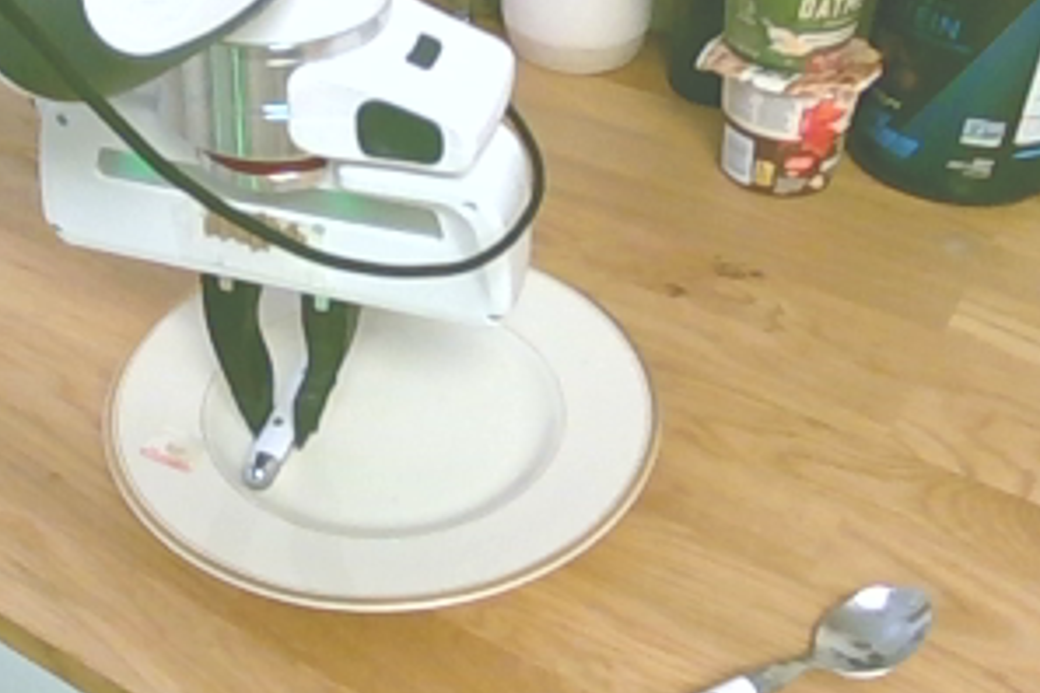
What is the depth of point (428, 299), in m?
0.539
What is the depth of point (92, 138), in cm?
53.9
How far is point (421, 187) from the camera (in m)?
0.505
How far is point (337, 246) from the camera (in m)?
0.537
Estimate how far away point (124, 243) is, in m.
0.568
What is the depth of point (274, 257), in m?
0.549
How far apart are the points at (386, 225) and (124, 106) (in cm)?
11.0
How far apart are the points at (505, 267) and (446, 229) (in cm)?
2.6
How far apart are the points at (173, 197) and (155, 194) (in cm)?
0.7
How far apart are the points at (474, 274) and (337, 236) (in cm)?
5.5
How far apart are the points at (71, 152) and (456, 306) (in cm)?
16.4
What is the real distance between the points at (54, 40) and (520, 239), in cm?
20.4
